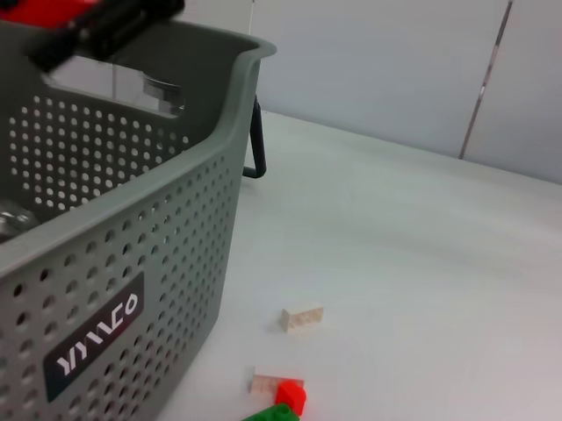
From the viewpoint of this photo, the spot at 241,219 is 21.0 in away.
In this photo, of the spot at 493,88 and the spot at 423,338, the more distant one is the spot at 493,88.
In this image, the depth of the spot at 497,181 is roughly 30.5 in.
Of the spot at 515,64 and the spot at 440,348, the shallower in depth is the spot at 440,348.
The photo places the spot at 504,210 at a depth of 26.5 in.
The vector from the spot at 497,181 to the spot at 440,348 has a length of 17.7 in.
